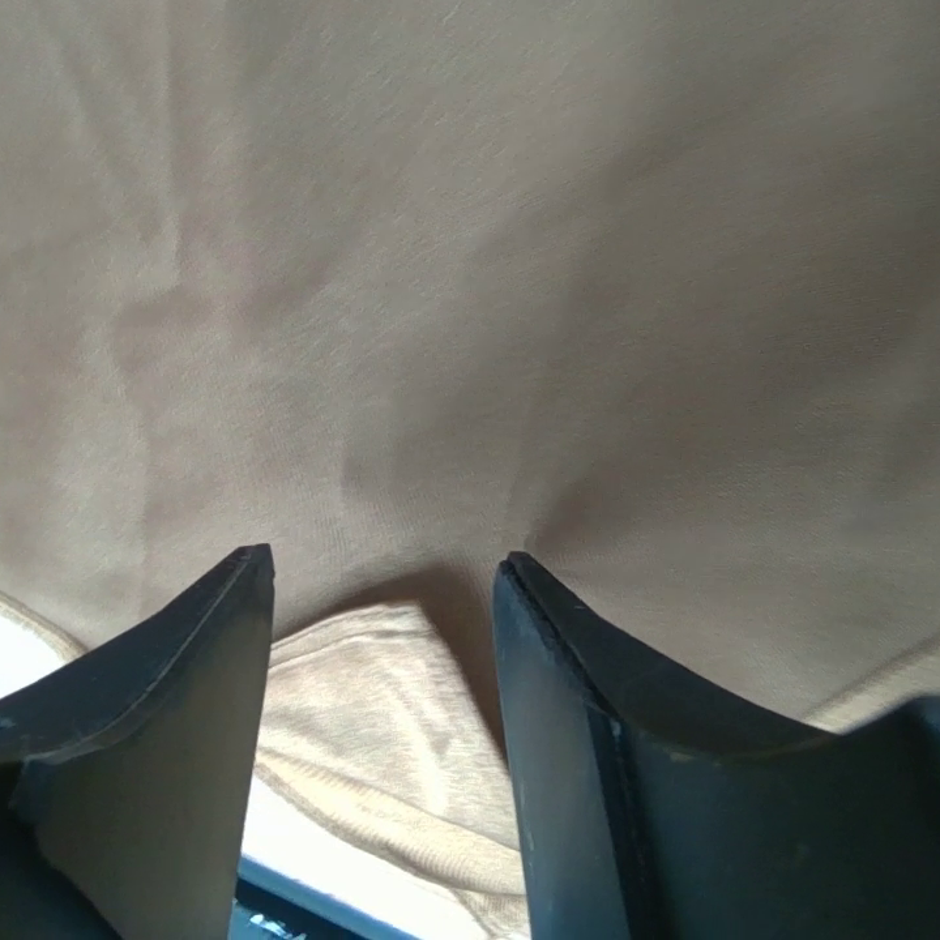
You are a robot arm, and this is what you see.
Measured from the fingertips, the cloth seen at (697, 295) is 7cm away.
